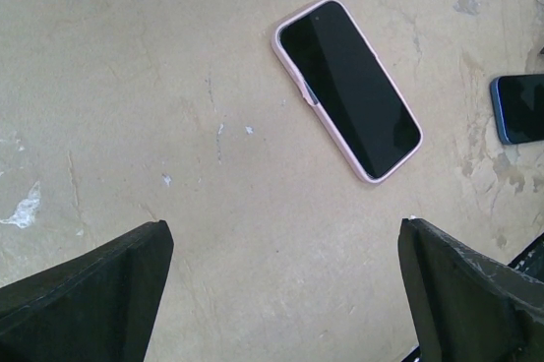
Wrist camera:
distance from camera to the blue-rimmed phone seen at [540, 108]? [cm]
around 44.6 cm

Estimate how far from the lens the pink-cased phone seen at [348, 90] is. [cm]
around 35.1 cm

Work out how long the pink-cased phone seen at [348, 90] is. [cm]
around 15.3 cm

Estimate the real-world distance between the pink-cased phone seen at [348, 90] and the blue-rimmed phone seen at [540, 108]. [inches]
around 9.2 in

